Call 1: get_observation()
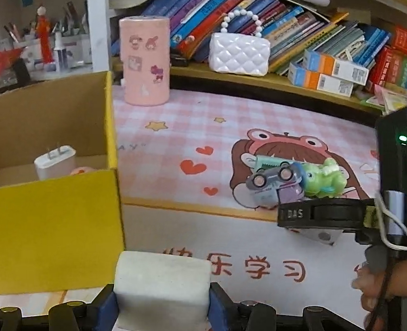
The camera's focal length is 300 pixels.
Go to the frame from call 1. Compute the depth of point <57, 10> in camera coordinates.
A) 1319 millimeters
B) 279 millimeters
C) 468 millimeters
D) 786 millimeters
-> D
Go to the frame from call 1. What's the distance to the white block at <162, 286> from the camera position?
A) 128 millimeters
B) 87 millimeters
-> A
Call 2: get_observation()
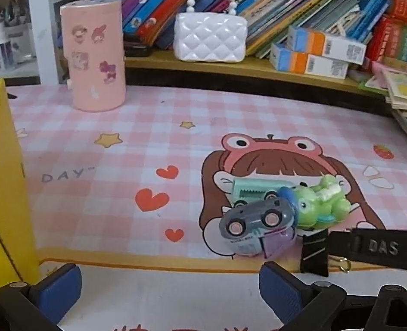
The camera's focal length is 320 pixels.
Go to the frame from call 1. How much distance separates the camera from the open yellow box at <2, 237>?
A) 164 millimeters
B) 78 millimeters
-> A
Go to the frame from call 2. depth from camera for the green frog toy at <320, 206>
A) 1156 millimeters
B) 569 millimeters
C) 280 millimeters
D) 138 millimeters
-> C
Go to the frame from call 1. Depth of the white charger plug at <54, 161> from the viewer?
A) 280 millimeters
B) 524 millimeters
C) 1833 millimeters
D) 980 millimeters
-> A
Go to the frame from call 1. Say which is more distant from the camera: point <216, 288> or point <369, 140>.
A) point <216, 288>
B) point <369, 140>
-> B
